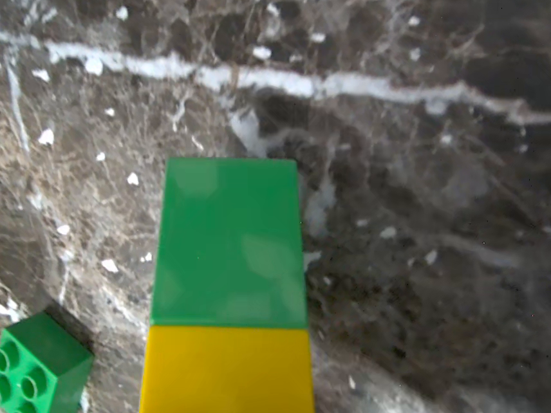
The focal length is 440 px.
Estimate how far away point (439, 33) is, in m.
0.107
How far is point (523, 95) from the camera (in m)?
0.101
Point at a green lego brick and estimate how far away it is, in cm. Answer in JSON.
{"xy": [228, 269], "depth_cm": 9.2}
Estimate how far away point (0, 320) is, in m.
0.201
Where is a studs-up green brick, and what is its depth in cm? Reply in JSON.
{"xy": [40, 374], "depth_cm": 16.2}
